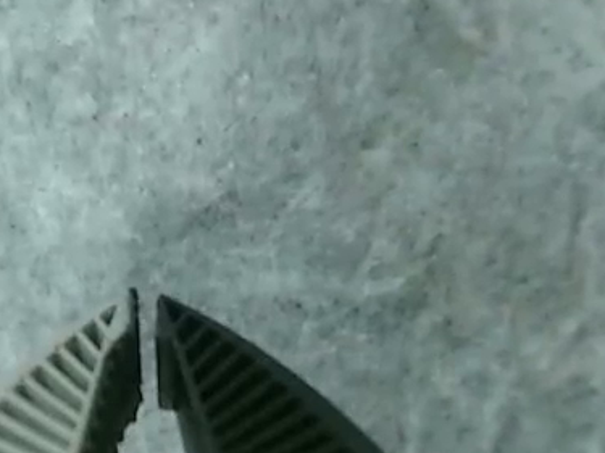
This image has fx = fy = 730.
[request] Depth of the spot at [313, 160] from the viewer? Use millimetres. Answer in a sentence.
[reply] I'd say 128 millimetres.
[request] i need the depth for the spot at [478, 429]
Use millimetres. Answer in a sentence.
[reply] I'd say 139 millimetres.
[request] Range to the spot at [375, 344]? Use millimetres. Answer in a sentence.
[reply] I'd say 134 millimetres.
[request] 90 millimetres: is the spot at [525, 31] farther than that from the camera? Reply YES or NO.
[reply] YES
